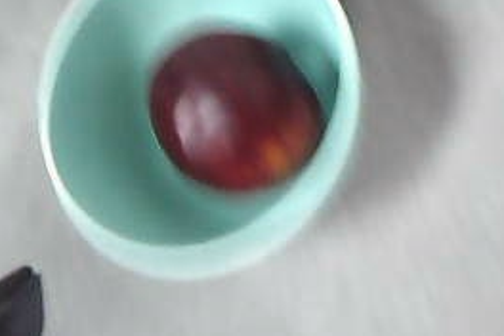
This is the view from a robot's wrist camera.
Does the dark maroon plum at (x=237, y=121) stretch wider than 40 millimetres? yes
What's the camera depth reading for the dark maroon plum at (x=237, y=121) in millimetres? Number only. 287
